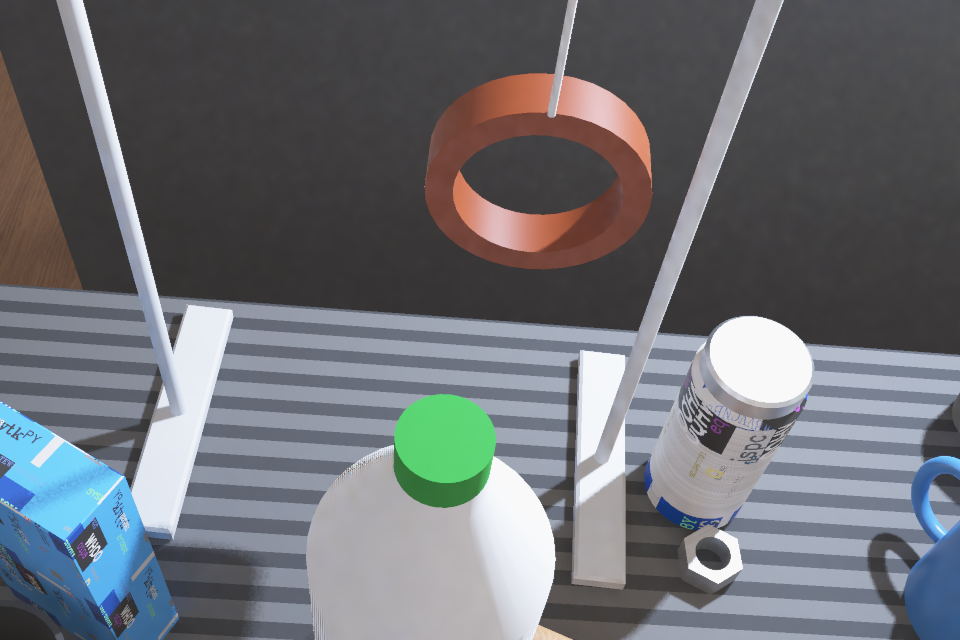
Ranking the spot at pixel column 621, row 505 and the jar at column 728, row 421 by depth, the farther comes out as the spot at pixel column 621, row 505.
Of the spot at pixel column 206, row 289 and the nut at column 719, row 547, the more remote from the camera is the spot at pixel column 206, row 289.
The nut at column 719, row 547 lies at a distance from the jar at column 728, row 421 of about 4.7 inches.
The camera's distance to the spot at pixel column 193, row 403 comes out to 25.9 inches.
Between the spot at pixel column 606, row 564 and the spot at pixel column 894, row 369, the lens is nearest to the spot at pixel column 606, row 564.
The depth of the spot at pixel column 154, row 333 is 22.9 inches.
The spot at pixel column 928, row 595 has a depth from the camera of 23.9 inches.
